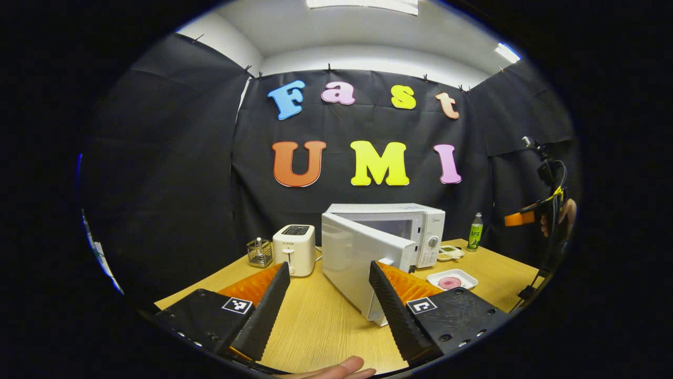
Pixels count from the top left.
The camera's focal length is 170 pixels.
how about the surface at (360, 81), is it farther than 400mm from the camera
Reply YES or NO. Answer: YES
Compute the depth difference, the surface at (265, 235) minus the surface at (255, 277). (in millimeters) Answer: 748mm
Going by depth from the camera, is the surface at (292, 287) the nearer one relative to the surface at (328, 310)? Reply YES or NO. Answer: NO
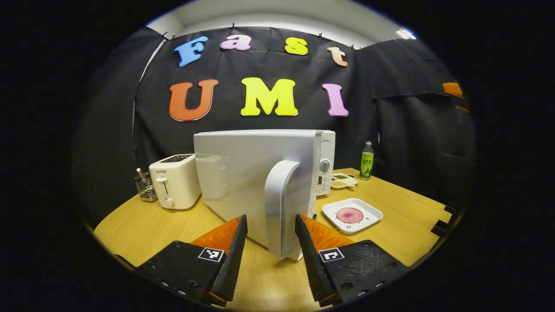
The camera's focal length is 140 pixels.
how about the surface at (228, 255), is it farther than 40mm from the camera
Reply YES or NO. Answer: YES
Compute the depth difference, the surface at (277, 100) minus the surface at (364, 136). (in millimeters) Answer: -149mm
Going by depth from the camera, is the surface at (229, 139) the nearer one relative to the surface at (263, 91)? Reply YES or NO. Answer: YES
